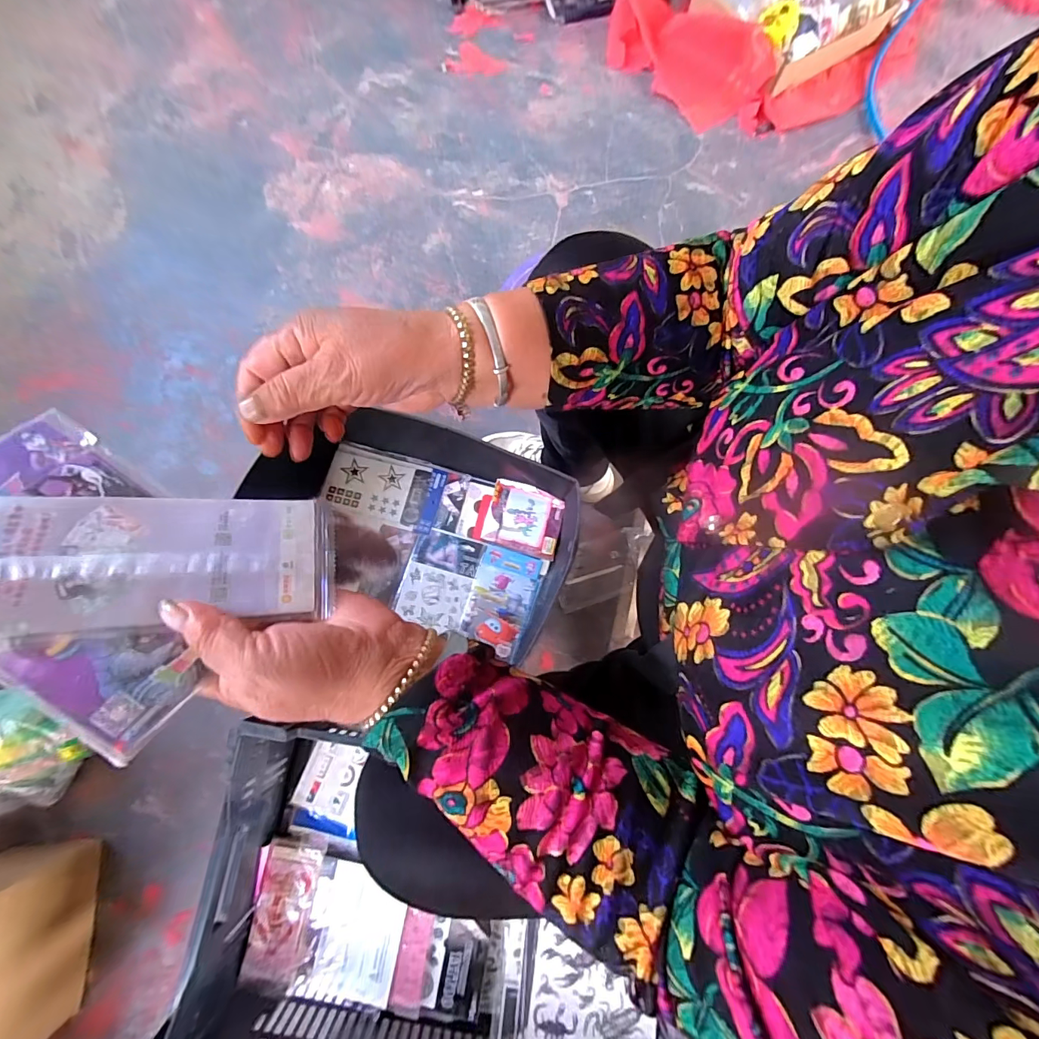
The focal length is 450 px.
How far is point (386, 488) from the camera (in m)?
0.749
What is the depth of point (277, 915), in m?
0.605
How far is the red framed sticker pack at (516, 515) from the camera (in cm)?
74.2
